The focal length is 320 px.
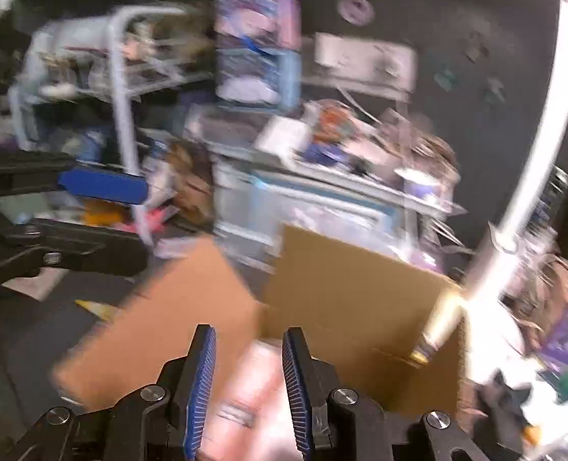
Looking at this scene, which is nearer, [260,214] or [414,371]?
[414,371]

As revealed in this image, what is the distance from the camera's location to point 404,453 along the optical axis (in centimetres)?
6.2

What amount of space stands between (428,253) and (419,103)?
0.770 feet

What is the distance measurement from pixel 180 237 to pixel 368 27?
1.512ft

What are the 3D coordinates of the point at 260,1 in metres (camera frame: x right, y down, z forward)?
(-0.019, -0.294, 0.324)

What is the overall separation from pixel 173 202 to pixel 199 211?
0.182ft

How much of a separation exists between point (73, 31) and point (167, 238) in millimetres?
391

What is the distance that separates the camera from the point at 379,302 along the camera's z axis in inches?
8.39

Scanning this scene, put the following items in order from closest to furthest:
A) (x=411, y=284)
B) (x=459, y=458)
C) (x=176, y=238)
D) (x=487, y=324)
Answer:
(x=459, y=458)
(x=411, y=284)
(x=487, y=324)
(x=176, y=238)

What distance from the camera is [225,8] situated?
336 millimetres

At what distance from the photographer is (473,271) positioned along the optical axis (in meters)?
0.379

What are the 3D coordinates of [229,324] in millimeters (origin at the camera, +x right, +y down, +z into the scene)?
(-41, 71, 229)

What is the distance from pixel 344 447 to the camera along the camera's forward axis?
0.202 ft

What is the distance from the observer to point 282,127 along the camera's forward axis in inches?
15.10

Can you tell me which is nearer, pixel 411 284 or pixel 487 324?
pixel 411 284

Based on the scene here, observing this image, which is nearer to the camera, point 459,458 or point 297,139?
point 459,458

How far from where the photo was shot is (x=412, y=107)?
0.450m

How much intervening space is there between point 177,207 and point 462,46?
0.542 meters

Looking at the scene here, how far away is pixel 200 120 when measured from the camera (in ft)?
1.453

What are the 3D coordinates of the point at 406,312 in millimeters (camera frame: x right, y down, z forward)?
(88, 56, 207)

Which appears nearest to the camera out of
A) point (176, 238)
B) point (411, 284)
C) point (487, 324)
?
point (411, 284)

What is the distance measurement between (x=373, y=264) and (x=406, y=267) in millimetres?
24

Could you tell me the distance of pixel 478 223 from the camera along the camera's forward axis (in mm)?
481
